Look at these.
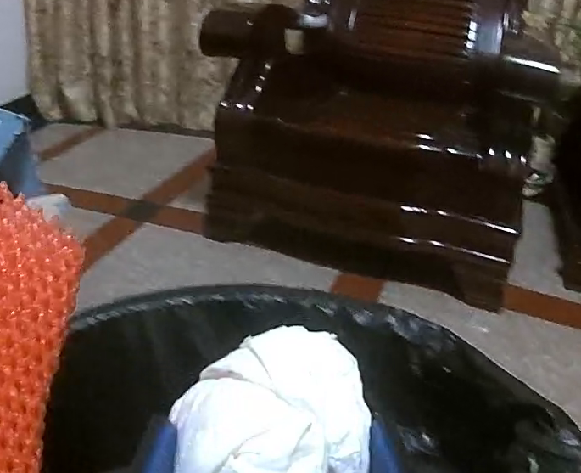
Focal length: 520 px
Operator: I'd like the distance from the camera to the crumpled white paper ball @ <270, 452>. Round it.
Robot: I'd say 0.1 m.
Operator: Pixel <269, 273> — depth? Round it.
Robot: Somewhere near 1.3 m.
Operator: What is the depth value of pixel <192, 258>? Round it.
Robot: Looks like 1.3 m.
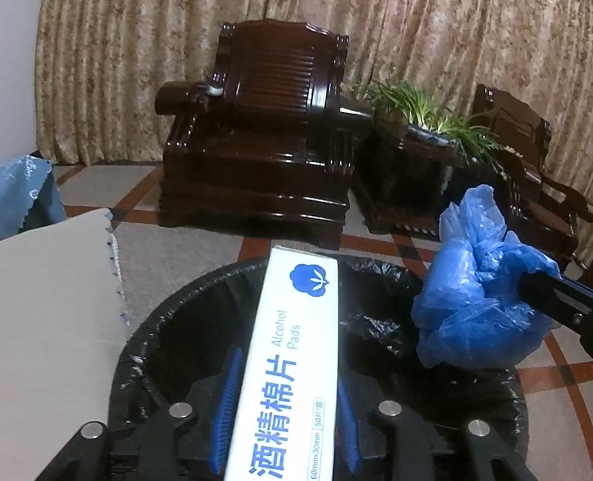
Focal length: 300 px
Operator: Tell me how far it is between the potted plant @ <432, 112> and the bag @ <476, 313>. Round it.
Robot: approx 1.5 m
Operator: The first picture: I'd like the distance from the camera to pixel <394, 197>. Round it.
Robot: Its depth is about 1.2 m.
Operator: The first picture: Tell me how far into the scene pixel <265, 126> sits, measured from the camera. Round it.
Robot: Estimated at 1.2 m.
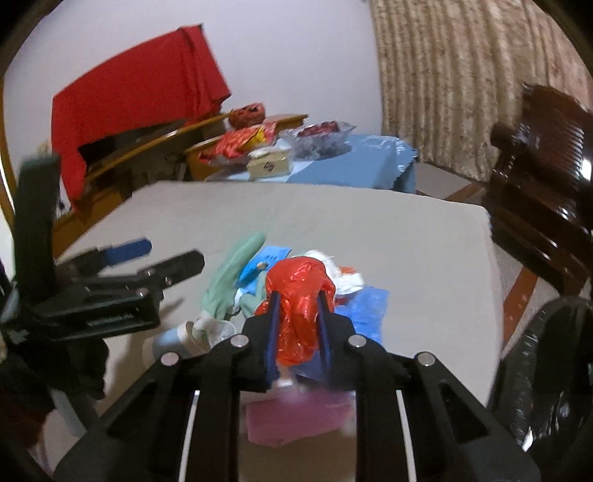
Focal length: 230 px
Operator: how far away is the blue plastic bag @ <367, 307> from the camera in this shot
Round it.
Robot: 0.2 m.
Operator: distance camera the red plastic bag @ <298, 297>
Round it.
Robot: Approximately 0.1 m.
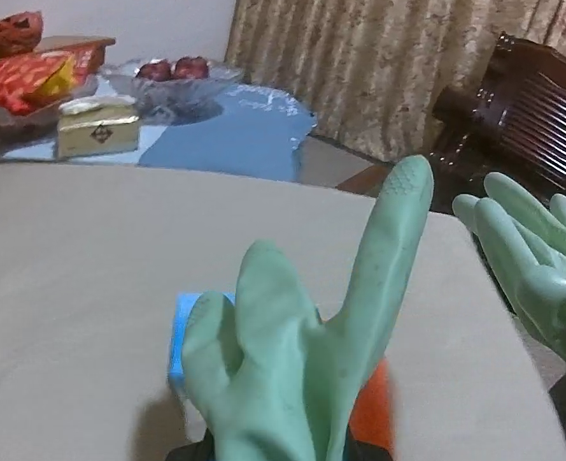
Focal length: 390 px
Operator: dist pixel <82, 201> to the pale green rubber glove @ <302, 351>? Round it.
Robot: 0.4 m or so.
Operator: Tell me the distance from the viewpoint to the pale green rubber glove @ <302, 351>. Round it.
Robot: Maybe 0.1 m.
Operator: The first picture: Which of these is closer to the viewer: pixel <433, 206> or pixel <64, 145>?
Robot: That's pixel <433, 206>.
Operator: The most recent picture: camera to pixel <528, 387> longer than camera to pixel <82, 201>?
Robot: no
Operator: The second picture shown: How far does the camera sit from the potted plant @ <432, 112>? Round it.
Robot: 1.3 m, roughly.
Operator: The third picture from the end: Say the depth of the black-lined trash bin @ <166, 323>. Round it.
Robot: Somewhere near 0.2 m.
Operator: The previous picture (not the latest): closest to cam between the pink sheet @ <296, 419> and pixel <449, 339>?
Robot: I'd say the pink sheet @ <296, 419>.
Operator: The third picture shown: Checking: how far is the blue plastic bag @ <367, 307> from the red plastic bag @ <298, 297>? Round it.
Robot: The distance is about 0.1 m.
